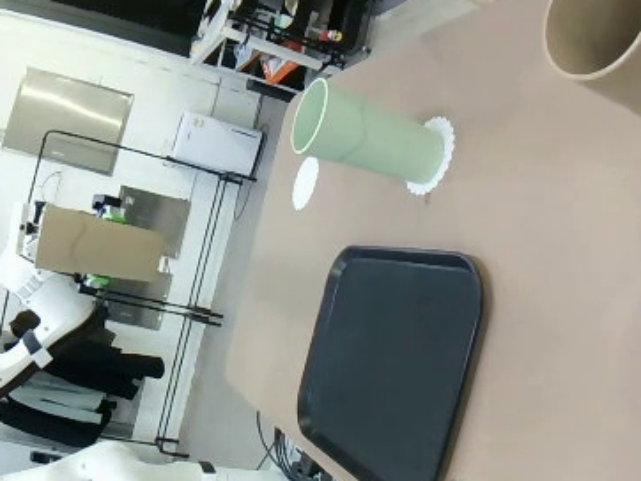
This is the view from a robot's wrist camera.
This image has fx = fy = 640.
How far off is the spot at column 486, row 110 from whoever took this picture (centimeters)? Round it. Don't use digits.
sixty-seven centimetres
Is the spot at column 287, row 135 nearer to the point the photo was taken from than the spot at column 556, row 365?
no
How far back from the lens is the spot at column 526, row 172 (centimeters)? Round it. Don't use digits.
fifty-eight centimetres
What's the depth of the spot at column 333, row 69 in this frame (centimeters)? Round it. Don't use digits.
three hundred forty-eight centimetres
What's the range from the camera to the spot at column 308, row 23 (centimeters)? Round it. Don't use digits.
three hundred twenty-two centimetres
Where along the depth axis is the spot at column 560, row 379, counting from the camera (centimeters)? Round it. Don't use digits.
forty-eight centimetres
